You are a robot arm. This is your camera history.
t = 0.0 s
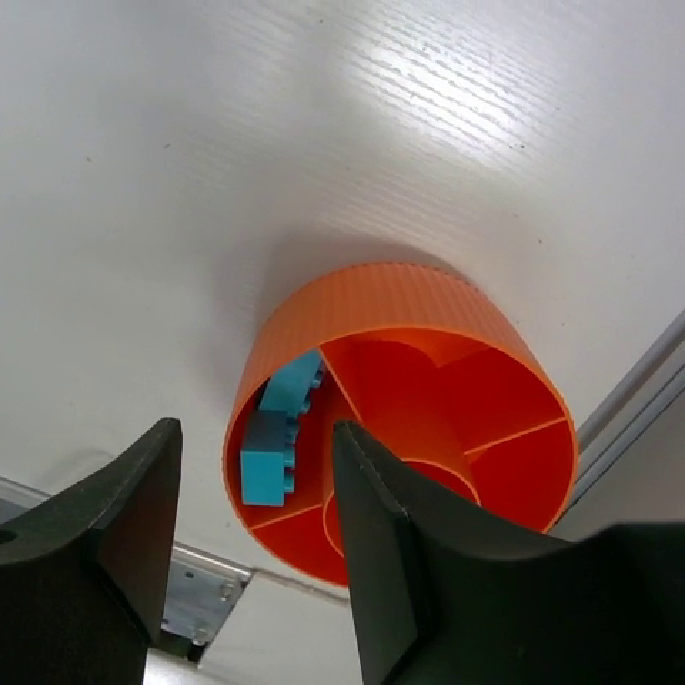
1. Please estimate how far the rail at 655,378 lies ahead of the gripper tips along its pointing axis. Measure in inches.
4.4
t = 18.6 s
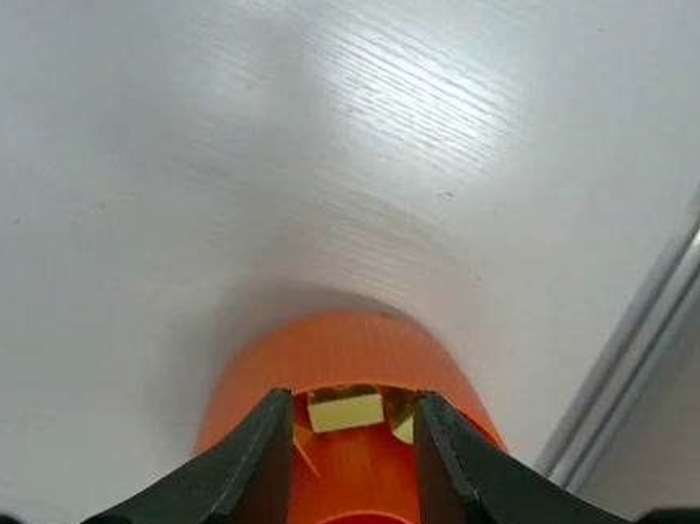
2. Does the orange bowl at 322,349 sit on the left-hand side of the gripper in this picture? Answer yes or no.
Yes.
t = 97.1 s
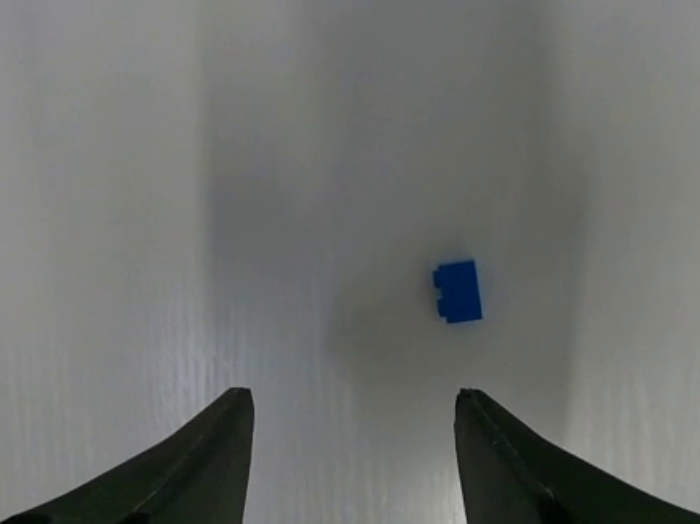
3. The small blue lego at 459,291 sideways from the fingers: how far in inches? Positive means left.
-1.1
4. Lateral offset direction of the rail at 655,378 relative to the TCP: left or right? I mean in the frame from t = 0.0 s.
right
